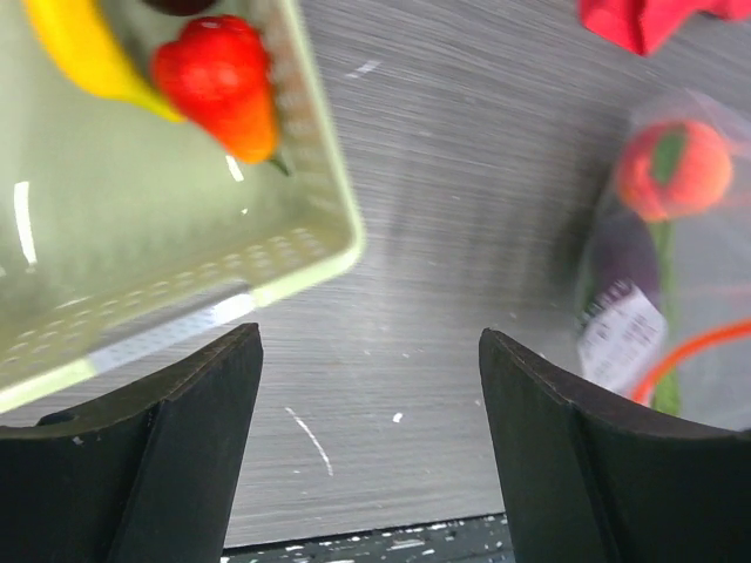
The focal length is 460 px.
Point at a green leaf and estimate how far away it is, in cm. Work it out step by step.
Location: (669, 151)
Edges: (656, 146), (681, 159)
Size in the image = √((681 − 656)² + (159 − 146)²) = 28 px
Physical size ≈ 1.8 cm
Distance from the camera = focal length × physical size / size in the image = 460 × 1.8 / 28 = 29.6 cm
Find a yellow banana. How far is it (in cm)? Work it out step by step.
Location: (72, 28)
Edges: (72, 81), (120, 47)
Size in the image = √((120 − 72)² + (81 − 47)²) = 59 px
Physical size ≈ 2.8 cm
Distance from the camera = focal length × physical size / size in the image = 460 × 2.8 / 59 = 21.8 cm
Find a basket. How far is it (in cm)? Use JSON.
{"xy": [142, 239], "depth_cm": 27.7}
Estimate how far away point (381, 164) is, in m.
0.321
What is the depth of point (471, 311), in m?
0.385
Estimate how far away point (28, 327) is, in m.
0.259
